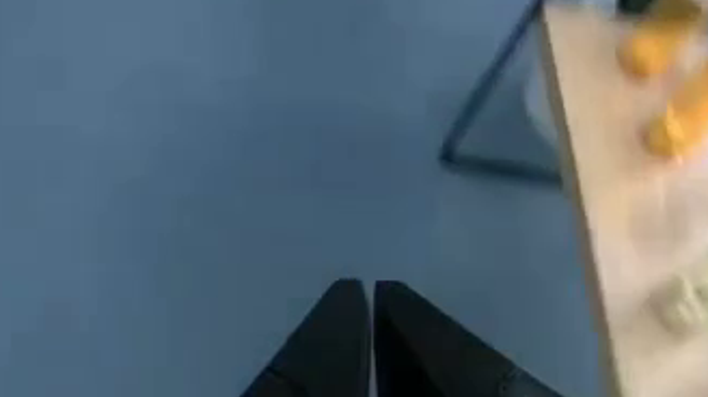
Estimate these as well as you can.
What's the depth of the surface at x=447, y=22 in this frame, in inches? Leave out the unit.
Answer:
23.0
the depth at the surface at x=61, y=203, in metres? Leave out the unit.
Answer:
0.402
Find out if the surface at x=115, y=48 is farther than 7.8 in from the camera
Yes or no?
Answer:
yes
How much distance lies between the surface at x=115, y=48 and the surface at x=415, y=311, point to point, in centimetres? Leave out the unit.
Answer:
43.9
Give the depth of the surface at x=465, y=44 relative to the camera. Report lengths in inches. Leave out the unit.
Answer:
22.7
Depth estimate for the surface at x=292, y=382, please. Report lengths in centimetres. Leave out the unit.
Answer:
7.1
